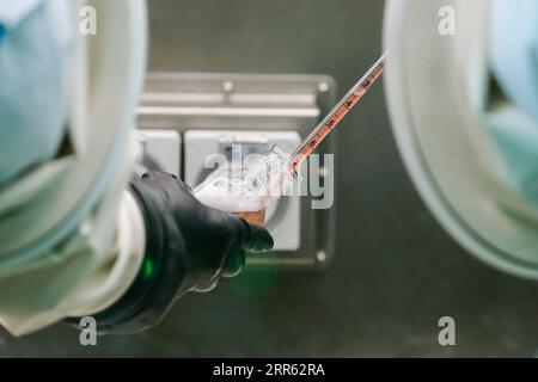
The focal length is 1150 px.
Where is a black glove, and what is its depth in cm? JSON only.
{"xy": [179, 251], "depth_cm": 102.4}
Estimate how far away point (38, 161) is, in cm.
84.2
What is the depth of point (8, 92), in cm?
81.0
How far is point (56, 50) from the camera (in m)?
0.818
